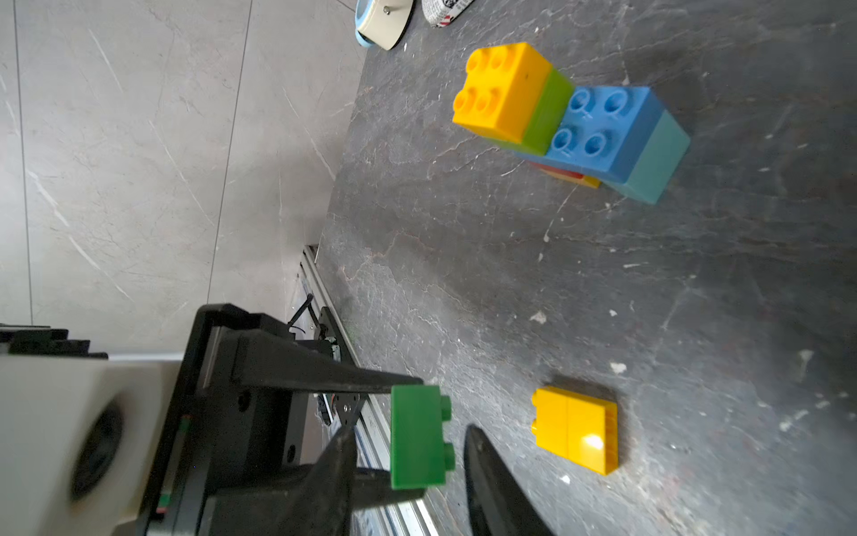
[request] Left/right offset of the yellow brick at <495, 103> with respect to the end effector in millimetres? Leave out the unit. Count left as positive.
[reply] -35
[request] I need the approach-axis distance from the fingertips to the yellow brick at <495, 103>. Report lengths in millimetres. Leave out the unit.
[reply] 83
[request] Could you estimate how far the small green square brick at <421, 456> is from the fingertips of the gripper in millimetres? Leave out the unit.
[reply] 21
[request] on the wrist cam picture how far up or down is the yellow brick at <495, 103> from where the fingers aim
Report lengths in millimetres. Leave out the unit. Positive means down.
[reply] -90
